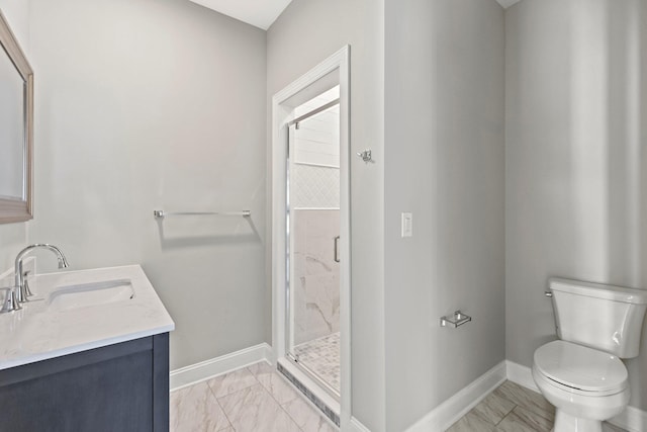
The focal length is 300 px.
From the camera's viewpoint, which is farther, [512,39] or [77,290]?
[512,39]

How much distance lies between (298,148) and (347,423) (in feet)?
6.30

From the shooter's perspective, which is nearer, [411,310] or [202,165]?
[411,310]

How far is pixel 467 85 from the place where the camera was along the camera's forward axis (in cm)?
184

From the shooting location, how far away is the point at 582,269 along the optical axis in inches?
71.8

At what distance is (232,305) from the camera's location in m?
2.27

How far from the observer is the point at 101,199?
70.4 inches

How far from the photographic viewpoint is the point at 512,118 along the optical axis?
7.02 ft

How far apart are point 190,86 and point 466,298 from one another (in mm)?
2286

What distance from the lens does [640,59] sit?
164 centimetres

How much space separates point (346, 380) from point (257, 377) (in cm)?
90

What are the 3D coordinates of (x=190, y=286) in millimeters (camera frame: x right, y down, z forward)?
(-926, 493, 2092)

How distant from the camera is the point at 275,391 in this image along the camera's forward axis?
6.61ft

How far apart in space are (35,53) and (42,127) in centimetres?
39

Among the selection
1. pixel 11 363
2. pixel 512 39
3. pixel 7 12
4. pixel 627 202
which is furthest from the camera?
pixel 512 39

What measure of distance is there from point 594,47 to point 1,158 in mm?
3025

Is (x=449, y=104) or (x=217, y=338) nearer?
(x=449, y=104)

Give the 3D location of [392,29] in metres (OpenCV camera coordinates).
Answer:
(0.33, -0.88, 1.42)

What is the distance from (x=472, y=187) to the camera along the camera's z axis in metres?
1.88

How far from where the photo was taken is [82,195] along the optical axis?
173cm

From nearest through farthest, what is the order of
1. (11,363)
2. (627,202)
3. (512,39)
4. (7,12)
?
(11,363)
(7,12)
(627,202)
(512,39)

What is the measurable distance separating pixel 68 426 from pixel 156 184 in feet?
4.68

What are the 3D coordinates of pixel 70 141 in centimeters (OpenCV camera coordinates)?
(-143, -42, 169)
